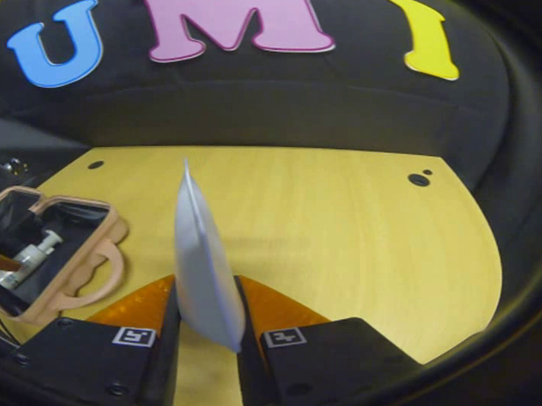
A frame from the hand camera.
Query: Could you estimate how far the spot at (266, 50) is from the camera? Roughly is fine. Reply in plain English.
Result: The depth of the spot at (266, 50) is 14 inches.
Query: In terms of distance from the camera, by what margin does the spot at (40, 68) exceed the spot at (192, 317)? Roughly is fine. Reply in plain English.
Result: The depth of the spot at (40, 68) exceeds that of the spot at (192, 317) by 6 inches.
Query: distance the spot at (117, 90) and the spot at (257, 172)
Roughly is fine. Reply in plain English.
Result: Taking depth into account, the spot at (117, 90) and the spot at (257, 172) are 17 inches apart.
